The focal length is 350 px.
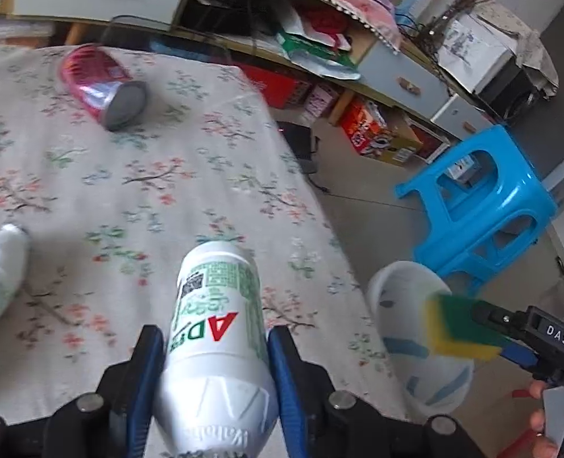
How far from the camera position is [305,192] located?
35.1cm

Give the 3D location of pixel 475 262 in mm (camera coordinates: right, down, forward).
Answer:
(613, 92, 973)

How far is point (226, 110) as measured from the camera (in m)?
0.36

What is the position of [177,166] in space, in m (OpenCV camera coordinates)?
(-0.087, -0.053, 0.283)

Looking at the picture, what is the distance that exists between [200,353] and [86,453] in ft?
0.14

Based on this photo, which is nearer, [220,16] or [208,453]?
[208,453]

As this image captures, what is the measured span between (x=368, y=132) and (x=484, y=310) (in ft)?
3.23

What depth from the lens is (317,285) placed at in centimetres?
28.9

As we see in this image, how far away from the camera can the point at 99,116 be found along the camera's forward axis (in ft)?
0.80

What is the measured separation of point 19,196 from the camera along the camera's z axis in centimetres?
19.0

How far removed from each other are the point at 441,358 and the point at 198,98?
0.44 m

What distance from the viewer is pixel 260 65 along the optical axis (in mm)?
947

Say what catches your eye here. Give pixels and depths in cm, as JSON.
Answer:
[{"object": "table", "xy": [91, 187], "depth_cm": 22.8}, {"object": "white bottle", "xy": [216, 346], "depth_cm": 9.0}, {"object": "red can", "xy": [102, 85], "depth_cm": 23.6}]

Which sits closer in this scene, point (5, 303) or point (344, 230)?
point (5, 303)

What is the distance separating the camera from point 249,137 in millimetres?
355

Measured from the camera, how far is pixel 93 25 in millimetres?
611

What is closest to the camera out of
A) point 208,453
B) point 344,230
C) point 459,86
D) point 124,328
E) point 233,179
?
point 208,453

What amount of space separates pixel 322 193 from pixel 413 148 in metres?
0.56
